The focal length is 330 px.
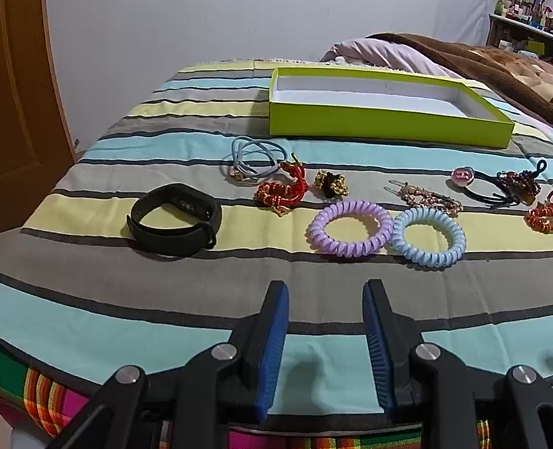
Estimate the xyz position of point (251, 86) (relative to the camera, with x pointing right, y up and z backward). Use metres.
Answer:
(-0.040, 0.191, -0.428)

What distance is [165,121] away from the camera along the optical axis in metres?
0.337

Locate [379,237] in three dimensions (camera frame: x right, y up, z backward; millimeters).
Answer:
(61, -8, -188)

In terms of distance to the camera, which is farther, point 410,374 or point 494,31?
point 494,31

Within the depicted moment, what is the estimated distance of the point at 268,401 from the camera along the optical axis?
0.076m

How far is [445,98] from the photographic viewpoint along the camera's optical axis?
404 mm

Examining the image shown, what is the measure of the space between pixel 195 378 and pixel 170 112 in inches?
13.95

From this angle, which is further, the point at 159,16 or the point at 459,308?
the point at 159,16

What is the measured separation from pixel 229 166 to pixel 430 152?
193 millimetres

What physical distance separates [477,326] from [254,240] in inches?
5.57

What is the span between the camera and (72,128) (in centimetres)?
113.1

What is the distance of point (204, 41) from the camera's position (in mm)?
1163

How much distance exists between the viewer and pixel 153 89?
1199 mm

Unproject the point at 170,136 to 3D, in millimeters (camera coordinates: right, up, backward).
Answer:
(-110, 87, -311)

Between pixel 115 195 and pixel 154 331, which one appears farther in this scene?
pixel 115 195

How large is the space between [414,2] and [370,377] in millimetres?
1966

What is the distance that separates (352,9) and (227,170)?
1505 mm

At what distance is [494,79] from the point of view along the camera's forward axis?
618 millimetres

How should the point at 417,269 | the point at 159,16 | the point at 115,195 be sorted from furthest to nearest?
1. the point at 159,16
2. the point at 115,195
3. the point at 417,269

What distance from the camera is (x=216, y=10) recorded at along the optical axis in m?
1.097

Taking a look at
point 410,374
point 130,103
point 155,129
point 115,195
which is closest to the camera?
point 410,374

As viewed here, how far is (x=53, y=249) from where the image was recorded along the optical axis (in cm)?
19.5

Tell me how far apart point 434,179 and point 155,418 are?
264mm
